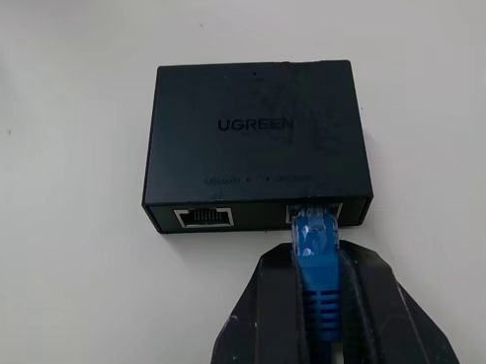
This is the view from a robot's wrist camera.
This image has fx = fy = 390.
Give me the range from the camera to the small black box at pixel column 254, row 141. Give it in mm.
103 millimetres
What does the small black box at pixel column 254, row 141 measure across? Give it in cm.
5.7 centimetres
